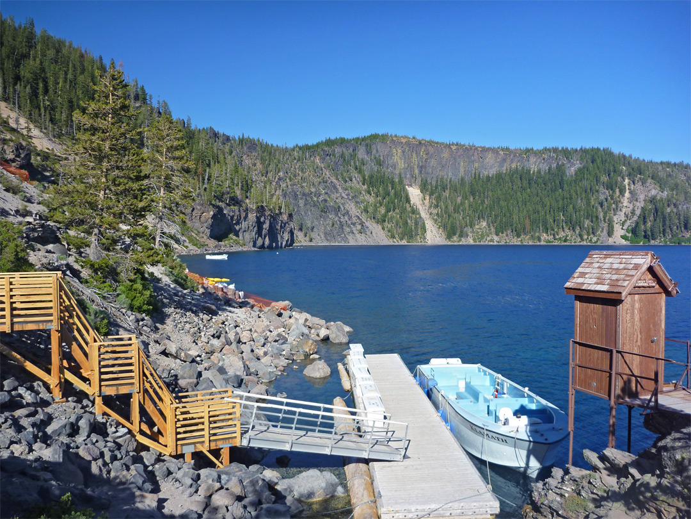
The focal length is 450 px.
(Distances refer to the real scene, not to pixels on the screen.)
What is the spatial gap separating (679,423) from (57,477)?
14.0 m

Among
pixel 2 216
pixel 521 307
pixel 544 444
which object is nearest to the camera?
pixel 544 444

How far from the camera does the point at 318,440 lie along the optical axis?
14203 mm

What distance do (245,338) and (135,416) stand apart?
57.6 ft

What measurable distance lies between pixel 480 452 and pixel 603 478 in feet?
20.8

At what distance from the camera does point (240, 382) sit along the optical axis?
21703 millimetres

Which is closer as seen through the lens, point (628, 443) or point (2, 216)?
point (628, 443)

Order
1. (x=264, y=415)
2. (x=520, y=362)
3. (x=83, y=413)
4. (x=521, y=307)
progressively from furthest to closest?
(x=521, y=307)
(x=520, y=362)
(x=264, y=415)
(x=83, y=413)

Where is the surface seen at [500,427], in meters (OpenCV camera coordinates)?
(5.65, 6.12, 16.52)

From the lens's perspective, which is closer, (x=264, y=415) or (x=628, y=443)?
(x=628, y=443)

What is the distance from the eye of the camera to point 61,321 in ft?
39.4

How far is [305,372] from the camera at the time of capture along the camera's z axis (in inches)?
1051

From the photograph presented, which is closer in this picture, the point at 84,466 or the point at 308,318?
the point at 84,466

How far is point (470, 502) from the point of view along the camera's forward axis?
38.8 ft

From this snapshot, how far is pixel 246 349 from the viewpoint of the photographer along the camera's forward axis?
92.0 feet

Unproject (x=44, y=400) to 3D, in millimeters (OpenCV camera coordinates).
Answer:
(-7715, 3615, 11570)

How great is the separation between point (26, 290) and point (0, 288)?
0.57 m

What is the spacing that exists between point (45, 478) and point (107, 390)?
369 centimetres

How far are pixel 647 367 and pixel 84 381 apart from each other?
15886mm

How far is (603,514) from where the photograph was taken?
9727mm

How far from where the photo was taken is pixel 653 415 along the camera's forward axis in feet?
38.0

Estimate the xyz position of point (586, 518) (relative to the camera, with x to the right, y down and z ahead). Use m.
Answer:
(5.59, 6.01, 10.48)

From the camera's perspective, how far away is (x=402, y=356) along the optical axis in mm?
31516
